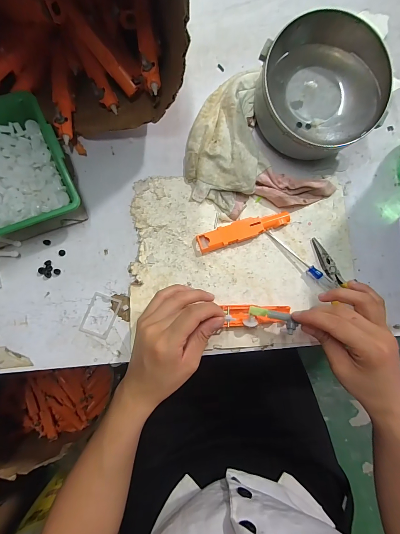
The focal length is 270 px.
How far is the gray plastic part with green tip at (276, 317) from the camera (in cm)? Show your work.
Endpoints: (250, 306), (296, 328)
True size ≈ 5.5 cm
Size in pixels = √((296 - 250)² + (328 - 306)²) = 51 px
Distance = focal length × true size / size in pixels = 270 × 5.5 / 51 = 29.1 cm
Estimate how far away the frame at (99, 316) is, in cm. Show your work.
Endpoints: (108, 295), (91, 336)
True size ≈ 4.8 cm
Size in pixels = √((108 - 91)² + (336 - 295)²) = 44 px
Distance = focal length × true size / size in pixels = 270 × 4.8 / 44 = 29.5 cm
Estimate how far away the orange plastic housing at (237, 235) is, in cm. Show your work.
Endpoints: (198, 245), (289, 214)
True size ≈ 11.8 cm
Size in pixels = √((289 - 198)² + (245 - 214)²) = 96 px
Distance = focal length × true size / size in pixels = 270 × 11.8 / 96 = 33.2 cm
